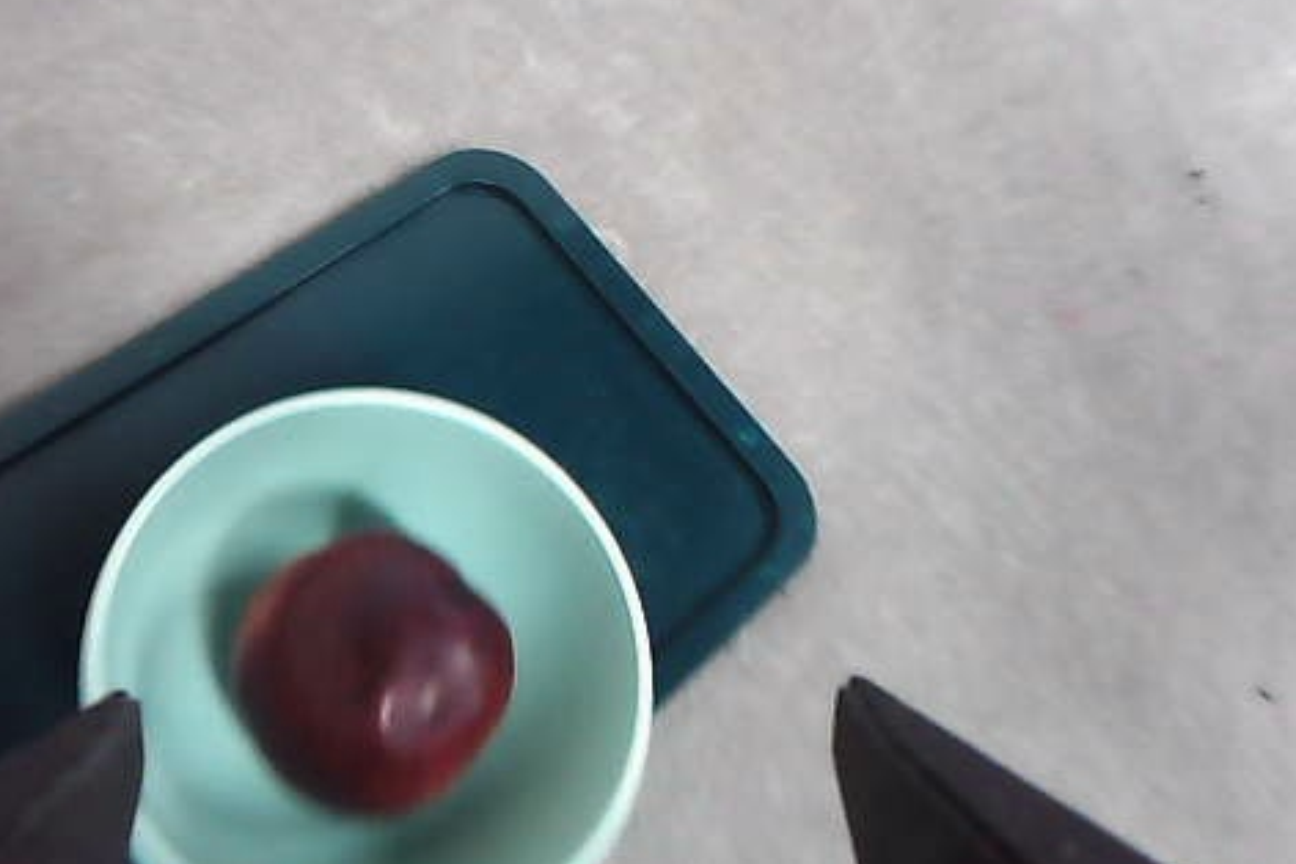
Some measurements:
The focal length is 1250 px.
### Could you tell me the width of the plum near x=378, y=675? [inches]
2.4

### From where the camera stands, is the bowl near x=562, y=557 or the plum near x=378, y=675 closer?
plum

